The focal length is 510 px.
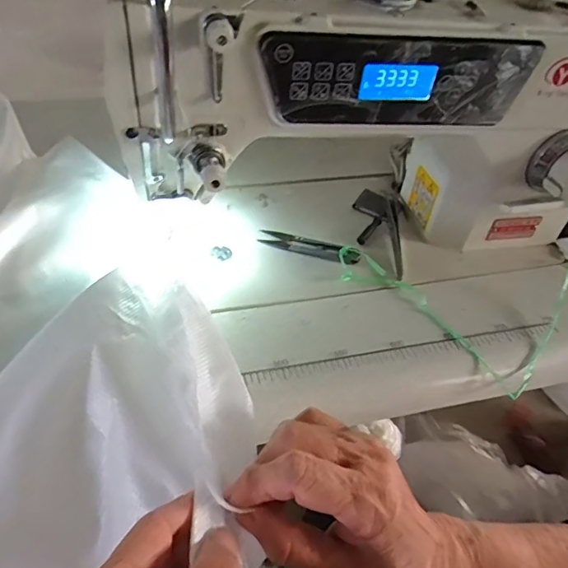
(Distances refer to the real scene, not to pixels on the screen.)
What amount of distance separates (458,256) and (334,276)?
0.127 meters

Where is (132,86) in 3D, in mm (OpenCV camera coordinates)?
(-99, -129, 329)

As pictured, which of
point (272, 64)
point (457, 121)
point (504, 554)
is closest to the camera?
point (504, 554)

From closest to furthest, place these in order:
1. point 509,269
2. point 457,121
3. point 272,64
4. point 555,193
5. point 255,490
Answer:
point 255,490 < point 272,64 < point 457,121 < point 555,193 < point 509,269

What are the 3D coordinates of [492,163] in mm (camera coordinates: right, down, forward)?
(174, -101, 422)

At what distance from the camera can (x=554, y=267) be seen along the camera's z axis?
489mm

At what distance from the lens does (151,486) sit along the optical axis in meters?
0.262

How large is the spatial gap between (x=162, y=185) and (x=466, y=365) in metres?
0.287

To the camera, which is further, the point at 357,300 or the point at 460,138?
the point at 357,300

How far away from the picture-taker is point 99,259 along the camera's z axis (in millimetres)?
429

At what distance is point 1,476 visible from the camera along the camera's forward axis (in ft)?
0.892

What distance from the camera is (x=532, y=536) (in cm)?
28.3

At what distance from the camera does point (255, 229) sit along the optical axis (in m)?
0.498

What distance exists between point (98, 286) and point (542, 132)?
1.201ft

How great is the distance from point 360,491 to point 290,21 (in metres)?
0.278

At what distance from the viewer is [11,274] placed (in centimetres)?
38.5

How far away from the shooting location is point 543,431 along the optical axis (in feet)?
3.321

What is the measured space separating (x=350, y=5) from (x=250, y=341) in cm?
25.2

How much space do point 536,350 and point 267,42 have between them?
12.72 inches

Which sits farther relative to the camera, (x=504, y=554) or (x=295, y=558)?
(x=504, y=554)

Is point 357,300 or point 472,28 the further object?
point 357,300

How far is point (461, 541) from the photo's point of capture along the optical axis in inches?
10.50

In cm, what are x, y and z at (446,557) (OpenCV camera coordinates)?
(8.1, 13.7, 25.3)
